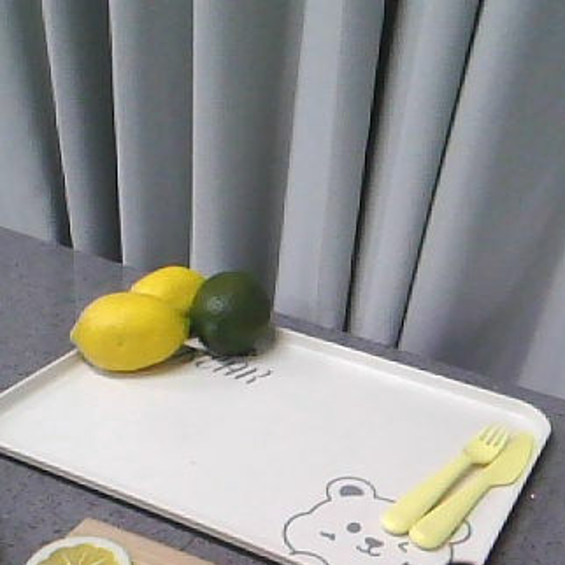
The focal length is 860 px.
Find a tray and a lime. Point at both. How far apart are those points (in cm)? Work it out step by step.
Tray: pixel (278, 451), depth ≈ 62.9 cm
Lime: pixel (230, 311), depth ≈ 70.5 cm
Offset in the image plane ≈ 11.8 cm
Depth offset = 70.5 − 62.9 = 7.6 cm
Distance = √(offset in the image plane² + depth offset²) = √(11.8² + 7.6²) = 14.0 cm
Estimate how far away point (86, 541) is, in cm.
50.8
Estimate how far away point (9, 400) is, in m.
0.645
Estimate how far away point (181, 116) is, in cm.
83.4
